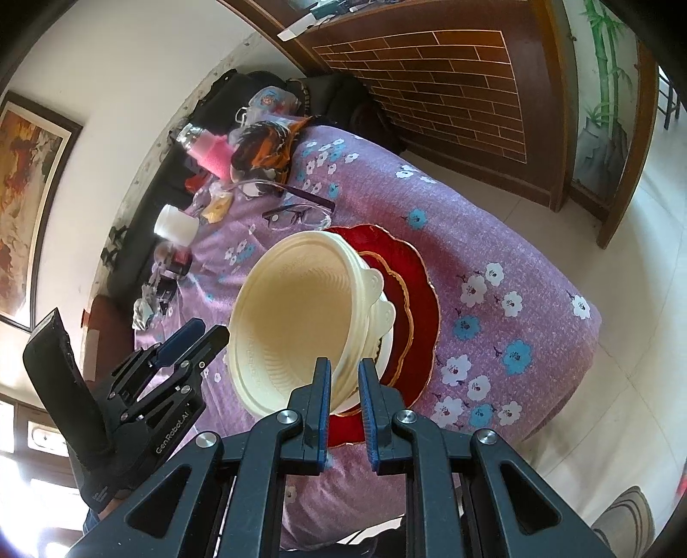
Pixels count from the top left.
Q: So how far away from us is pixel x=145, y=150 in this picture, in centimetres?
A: The range from the camera to pixel x=145, y=150 is 118.5 centimetres.
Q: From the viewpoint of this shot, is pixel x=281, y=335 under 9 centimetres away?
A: no
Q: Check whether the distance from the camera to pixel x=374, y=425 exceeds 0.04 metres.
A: yes
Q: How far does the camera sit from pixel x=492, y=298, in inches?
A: Measured from the camera, pixel x=492, y=298 is 7.4 inches away.
